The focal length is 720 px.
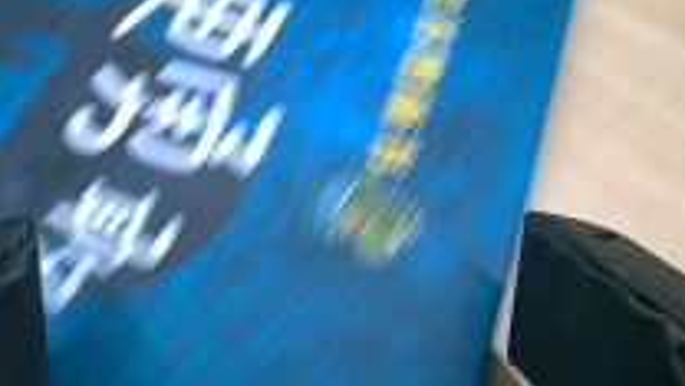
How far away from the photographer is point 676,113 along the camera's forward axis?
140 mm

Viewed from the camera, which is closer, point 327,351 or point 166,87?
point 327,351

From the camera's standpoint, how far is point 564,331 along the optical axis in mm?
87

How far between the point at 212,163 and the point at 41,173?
2.8 centimetres

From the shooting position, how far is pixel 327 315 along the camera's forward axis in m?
0.099

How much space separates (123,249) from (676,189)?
0.093 metres

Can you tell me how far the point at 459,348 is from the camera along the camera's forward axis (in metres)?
0.100

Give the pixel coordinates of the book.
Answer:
(182, 61)

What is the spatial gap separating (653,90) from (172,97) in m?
0.088

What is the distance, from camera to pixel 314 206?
0.108 meters

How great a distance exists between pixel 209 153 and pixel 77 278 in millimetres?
29

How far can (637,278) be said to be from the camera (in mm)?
79

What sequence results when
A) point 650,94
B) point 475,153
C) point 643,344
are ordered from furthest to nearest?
point 650,94, point 475,153, point 643,344

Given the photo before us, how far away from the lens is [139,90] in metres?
0.121

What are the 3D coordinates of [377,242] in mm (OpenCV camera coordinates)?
(5, 7, 106)

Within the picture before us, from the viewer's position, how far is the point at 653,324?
0.239ft

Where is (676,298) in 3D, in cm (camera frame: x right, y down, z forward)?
(3.2, 1.0, 7.6)
